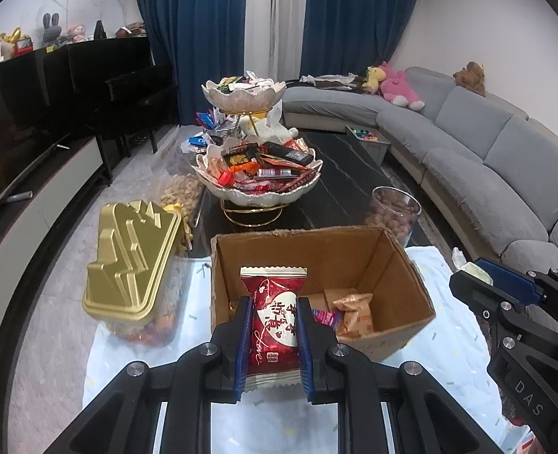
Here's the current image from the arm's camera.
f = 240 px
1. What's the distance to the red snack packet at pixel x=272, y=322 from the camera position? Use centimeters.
10.0cm.
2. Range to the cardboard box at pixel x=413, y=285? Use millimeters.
255mm.
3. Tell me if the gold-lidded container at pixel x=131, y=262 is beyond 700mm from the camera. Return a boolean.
False
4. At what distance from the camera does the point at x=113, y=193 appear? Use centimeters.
133.3cm.
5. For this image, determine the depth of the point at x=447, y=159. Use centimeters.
97.6cm.
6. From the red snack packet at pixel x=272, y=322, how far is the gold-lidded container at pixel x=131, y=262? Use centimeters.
25.2cm.
